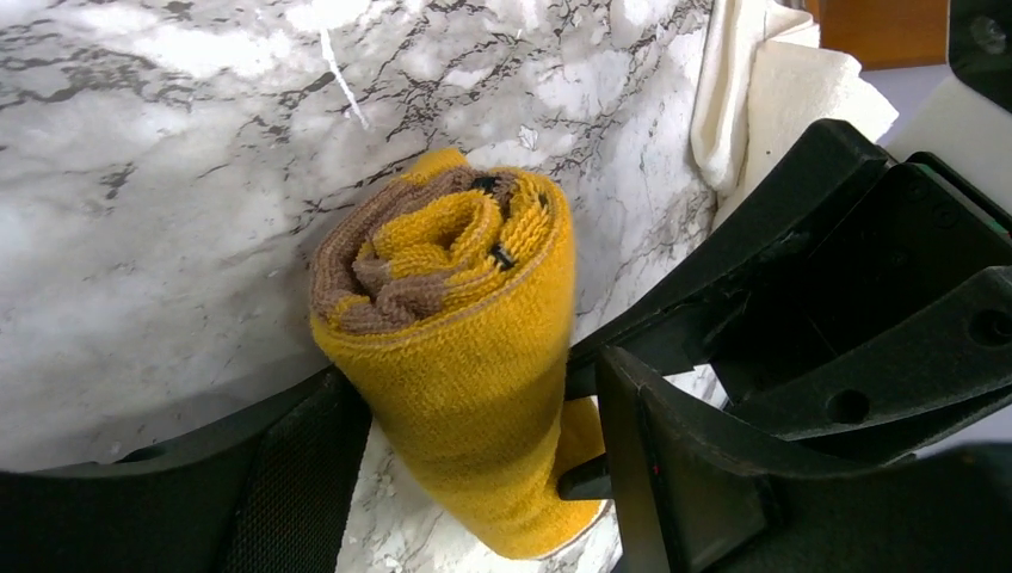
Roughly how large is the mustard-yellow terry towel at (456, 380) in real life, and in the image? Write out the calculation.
True size ≈ 11.6 cm
Opposite edges: (424, 156), (479, 537)
Apparent size = √((479 - 424)² + (537 - 156)²) = 385 px
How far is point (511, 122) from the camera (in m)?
0.184
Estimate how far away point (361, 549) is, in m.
0.161
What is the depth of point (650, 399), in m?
0.101
